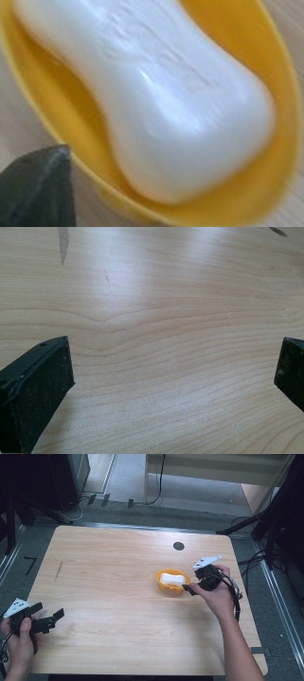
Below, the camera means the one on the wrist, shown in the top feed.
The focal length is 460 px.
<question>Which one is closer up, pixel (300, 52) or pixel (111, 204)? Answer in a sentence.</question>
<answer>It looks like pixel (111, 204) is nearer.</answer>
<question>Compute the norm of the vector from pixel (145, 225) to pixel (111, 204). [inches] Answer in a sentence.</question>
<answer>It comes to 0.6 inches.</answer>
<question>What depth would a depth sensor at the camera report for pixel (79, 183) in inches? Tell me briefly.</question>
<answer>6.9 inches.</answer>
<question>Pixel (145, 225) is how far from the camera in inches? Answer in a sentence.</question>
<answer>Its depth is about 6.6 inches.</answer>
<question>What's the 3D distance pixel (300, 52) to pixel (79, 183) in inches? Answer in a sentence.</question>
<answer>That's roughly 4.3 inches.</answer>
